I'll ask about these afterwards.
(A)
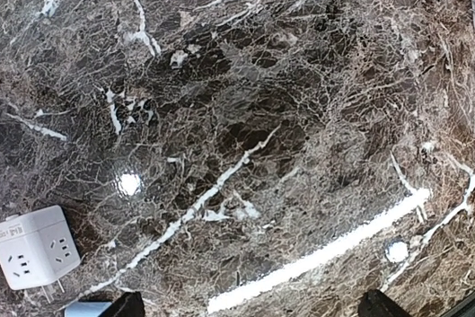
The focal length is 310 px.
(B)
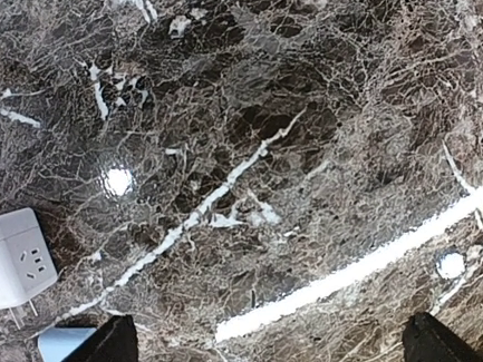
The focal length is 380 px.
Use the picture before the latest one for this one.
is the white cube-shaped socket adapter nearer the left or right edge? Left.
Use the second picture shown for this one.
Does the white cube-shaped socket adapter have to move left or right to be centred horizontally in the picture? Right.
